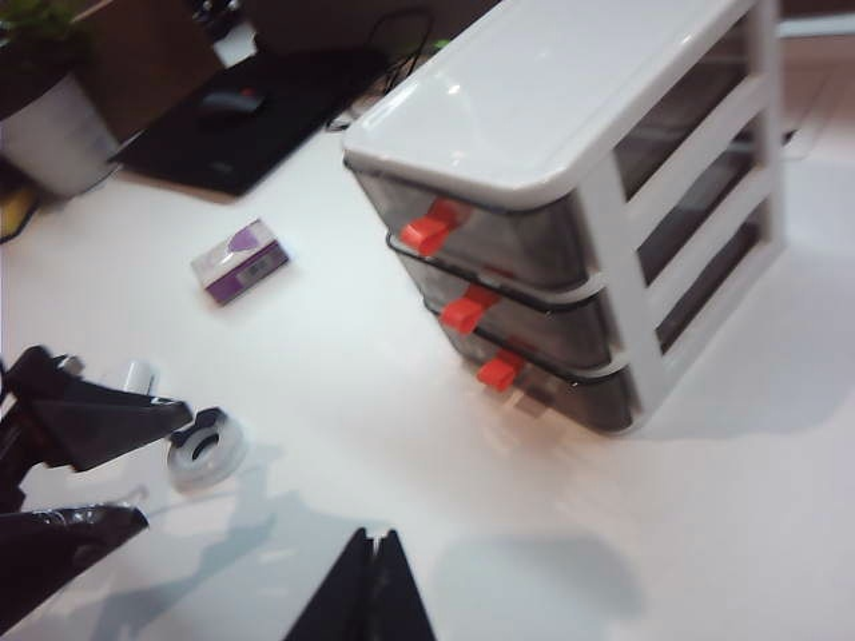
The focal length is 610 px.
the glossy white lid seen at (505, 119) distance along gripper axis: 19.3 cm
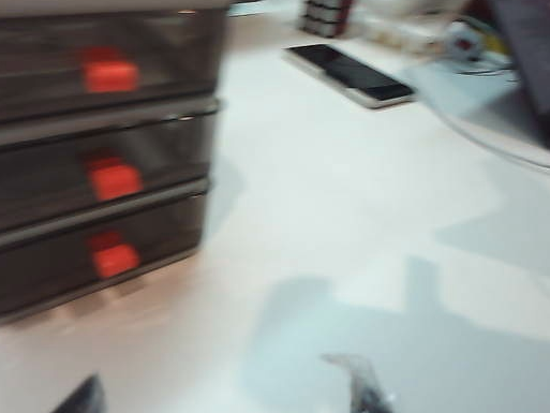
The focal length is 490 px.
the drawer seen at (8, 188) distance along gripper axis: 12.1 cm
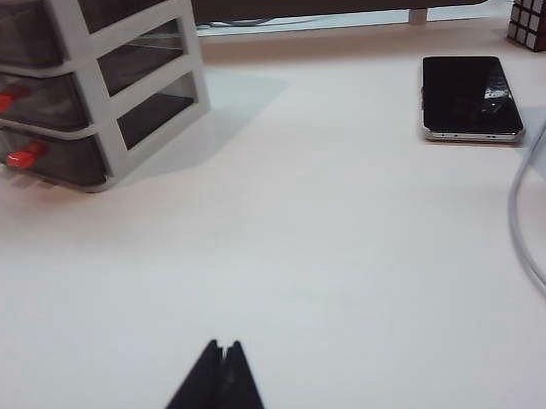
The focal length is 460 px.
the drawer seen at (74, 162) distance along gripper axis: 24.8 cm
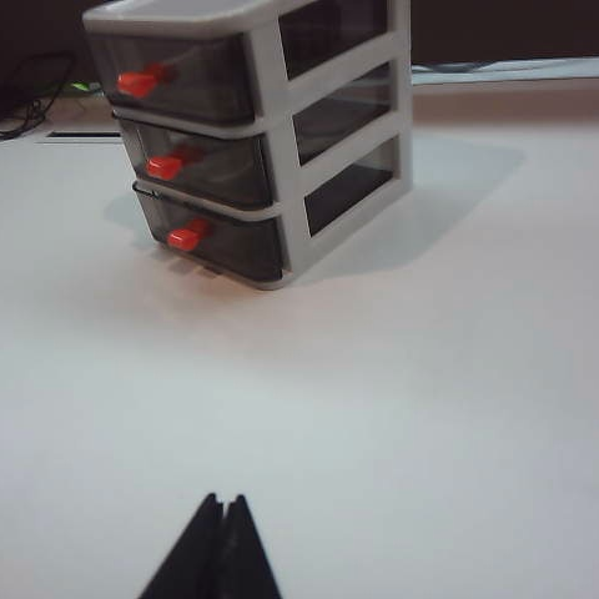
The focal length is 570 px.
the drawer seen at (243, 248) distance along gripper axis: 25.2 cm
